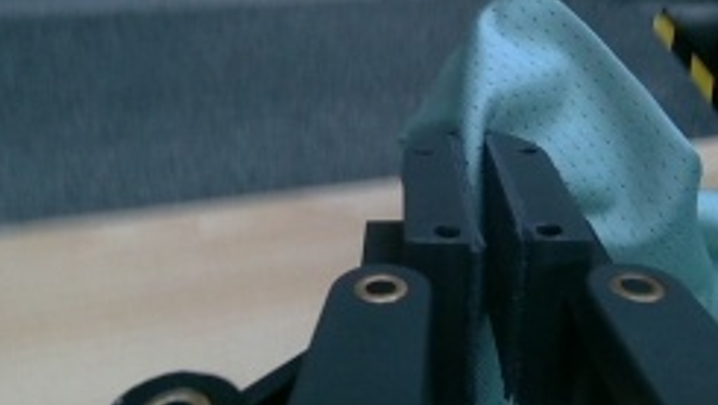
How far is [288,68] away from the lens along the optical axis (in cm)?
126.8

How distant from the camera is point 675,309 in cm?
6.6

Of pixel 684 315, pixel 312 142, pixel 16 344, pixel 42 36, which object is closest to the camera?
pixel 684 315

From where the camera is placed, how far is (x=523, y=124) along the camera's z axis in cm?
11.7

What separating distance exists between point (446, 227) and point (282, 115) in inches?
44.86

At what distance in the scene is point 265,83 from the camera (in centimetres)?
123.9

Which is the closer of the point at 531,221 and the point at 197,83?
the point at 531,221

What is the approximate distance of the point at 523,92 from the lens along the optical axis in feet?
0.379

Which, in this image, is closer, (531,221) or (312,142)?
(531,221)

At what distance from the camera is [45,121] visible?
3.764 feet

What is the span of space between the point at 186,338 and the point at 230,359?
0.025 meters

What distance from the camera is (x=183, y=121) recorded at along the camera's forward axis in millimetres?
1170

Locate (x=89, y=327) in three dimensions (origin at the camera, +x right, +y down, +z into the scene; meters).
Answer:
(-0.130, 0.060, 0.322)

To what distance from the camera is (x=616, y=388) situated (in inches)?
2.48

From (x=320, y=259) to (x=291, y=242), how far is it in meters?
0.020

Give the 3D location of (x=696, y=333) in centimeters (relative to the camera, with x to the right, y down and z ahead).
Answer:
(3.4, 1.3, 6.2)

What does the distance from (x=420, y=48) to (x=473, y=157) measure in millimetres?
1278

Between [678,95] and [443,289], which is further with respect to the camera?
[678,95]

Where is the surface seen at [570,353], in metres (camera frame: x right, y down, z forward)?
(0.026, 0.019, 0.079)

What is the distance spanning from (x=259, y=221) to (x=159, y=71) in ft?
3.187

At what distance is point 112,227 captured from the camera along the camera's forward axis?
355 mm

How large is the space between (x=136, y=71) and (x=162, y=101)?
3.88 inches

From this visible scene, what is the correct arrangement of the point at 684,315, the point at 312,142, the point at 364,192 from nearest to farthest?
the point at 684,315 → the point at 364,192 → the point at 312,142
